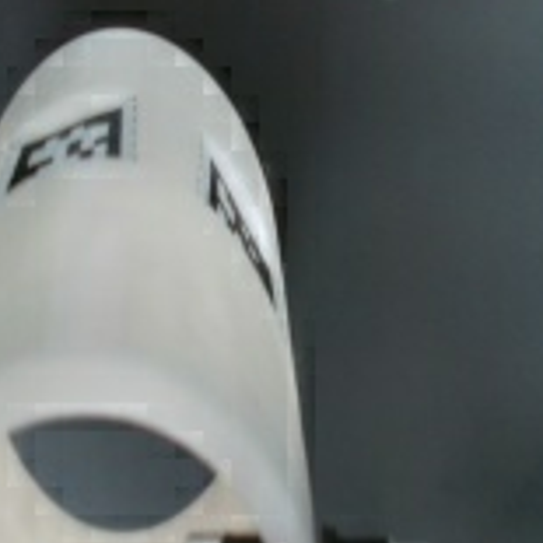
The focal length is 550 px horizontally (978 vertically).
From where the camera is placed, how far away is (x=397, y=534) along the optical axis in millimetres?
206

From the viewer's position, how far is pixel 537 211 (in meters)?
0.193

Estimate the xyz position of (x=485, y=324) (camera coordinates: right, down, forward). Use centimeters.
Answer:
(7.6, 1.1, 19.7)

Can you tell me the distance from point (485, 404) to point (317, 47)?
0.313 feet

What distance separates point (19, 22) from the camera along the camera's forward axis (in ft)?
0.553

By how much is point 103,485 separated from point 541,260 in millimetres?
159

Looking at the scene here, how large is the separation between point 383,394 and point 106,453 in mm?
98

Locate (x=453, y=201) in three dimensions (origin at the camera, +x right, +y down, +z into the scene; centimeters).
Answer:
(6.2, -1.3, 19.0)

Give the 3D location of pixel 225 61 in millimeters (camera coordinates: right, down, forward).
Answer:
(-14, -38, 176)

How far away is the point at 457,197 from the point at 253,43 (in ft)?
0.246

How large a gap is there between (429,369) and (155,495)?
100 millimetres

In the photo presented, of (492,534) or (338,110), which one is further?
(492,534)

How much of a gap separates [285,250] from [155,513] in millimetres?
70

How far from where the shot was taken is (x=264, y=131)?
0.180 meters

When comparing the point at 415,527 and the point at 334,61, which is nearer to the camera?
the point at 334,61

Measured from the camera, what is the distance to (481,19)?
0.182 metres

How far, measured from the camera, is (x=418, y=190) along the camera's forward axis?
18.8 cm

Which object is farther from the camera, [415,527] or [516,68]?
[415,527]

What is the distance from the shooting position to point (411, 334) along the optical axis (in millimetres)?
195

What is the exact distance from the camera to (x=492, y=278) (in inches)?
7.69

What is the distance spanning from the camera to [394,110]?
0.183m
